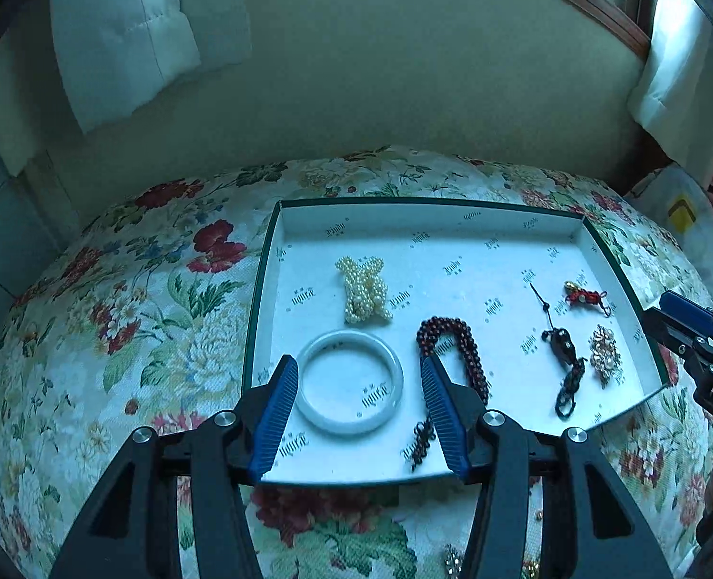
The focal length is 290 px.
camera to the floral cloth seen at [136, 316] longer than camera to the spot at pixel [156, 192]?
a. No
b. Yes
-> a
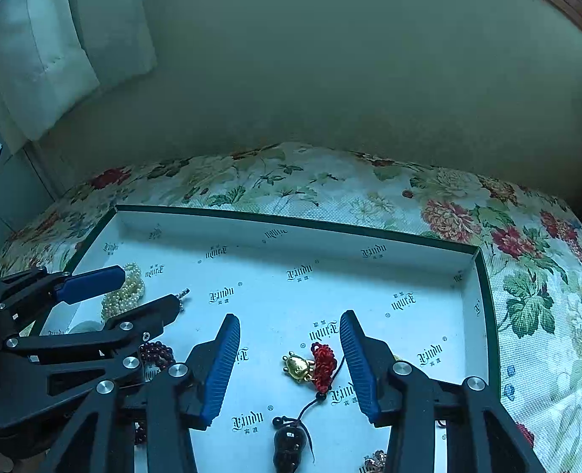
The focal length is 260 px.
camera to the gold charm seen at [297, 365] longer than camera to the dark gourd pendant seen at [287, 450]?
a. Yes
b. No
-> a
